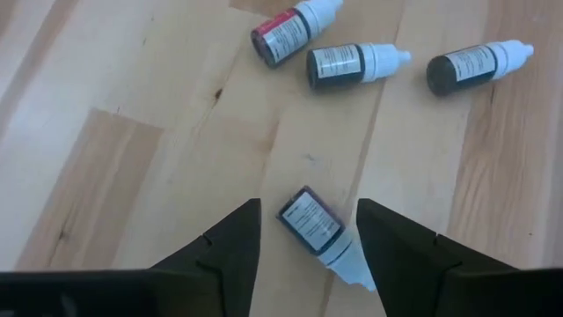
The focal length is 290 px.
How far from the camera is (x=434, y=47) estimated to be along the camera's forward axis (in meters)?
0.148

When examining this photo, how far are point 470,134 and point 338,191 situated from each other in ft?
0.235

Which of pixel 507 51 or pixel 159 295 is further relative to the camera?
pixel 507 51

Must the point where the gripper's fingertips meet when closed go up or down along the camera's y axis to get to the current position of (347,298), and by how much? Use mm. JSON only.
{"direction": "down", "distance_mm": 40}

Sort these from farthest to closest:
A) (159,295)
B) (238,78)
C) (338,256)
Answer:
(238,78), (338,256), (159,295)

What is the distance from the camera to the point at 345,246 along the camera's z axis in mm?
122

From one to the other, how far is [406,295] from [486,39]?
5.75 inches

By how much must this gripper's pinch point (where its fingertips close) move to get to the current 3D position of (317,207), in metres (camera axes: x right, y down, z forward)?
(0.004, 0.002, 0.014)

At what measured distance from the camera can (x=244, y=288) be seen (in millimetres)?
81

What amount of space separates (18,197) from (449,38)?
22.3 cm

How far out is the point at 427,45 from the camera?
148mm

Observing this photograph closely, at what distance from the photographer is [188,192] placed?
0.426 ft

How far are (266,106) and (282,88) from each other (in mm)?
12

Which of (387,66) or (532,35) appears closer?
(387,66)

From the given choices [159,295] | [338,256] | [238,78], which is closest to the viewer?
[159,295]

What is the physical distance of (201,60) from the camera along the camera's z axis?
0.144 metres

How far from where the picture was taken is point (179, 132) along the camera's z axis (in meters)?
0.136

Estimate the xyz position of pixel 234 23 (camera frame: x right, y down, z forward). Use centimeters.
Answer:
(-2.5, -7.1, 14.9)

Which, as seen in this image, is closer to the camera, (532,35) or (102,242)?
(102,242)

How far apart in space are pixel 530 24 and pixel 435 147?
9.0cm

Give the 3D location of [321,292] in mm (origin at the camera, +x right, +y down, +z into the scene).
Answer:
(17, 57, 122)

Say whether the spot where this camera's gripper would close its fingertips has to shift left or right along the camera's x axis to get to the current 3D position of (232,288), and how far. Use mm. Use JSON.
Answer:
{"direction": "left", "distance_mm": 23}

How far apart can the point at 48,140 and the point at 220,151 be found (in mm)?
82

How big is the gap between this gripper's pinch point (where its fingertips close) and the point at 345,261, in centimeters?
3.2

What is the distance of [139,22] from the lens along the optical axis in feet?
0.485

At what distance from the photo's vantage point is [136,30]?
0.481 feet

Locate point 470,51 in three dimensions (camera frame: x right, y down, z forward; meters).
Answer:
(0.085, -0.049, 0.129)
